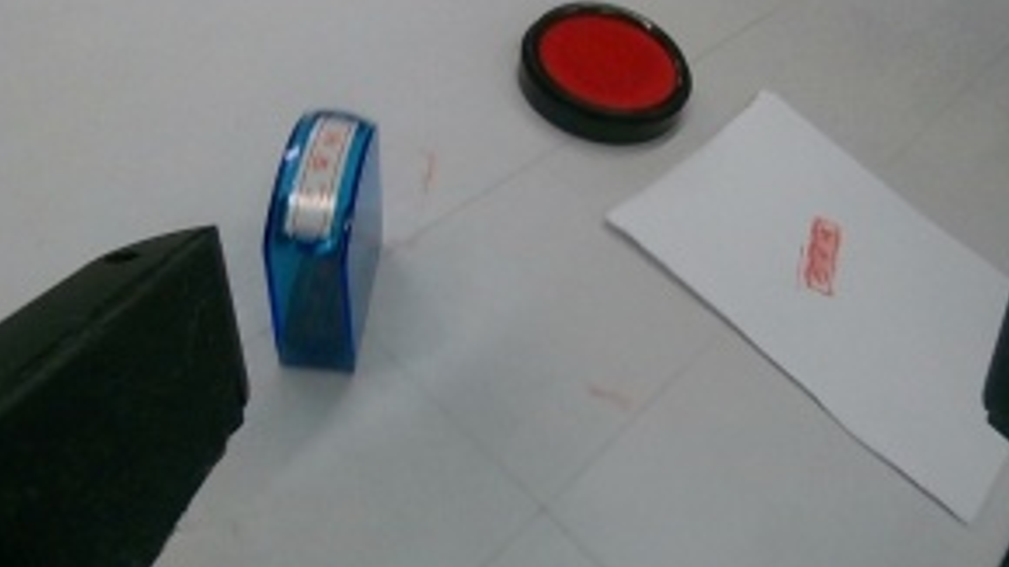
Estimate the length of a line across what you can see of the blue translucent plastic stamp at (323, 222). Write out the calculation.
Real size ≈ 6.8 cm
Edge pixels: (323, 113), (323, 366)
Size in pixels = 366 − 113 = 253 px
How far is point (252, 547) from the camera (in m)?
0.184
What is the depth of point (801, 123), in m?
0.320
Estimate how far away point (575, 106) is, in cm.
28.0
